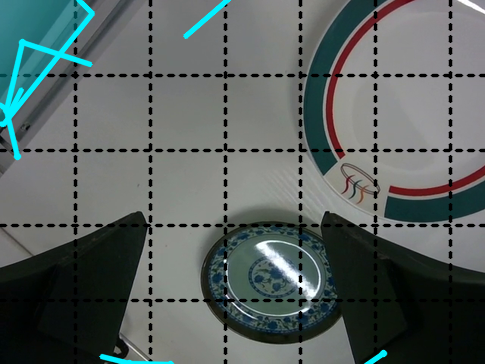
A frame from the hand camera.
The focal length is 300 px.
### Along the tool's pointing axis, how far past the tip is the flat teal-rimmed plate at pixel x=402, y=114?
115 millimeters

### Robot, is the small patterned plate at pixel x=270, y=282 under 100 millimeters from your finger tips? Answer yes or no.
no

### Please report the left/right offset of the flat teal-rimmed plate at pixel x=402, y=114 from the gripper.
136 millimeters right

